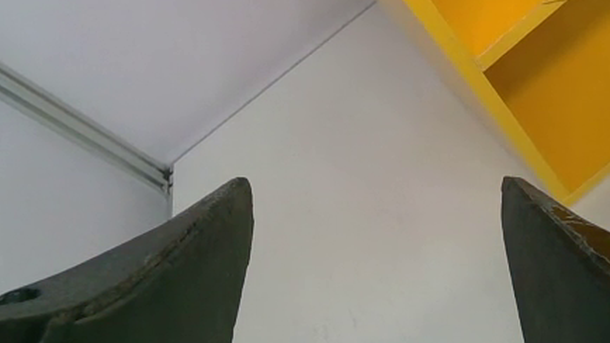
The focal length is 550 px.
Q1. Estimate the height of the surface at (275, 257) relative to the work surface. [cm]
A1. 0.0

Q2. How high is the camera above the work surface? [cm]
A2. 41.0

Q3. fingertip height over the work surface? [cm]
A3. 30.7

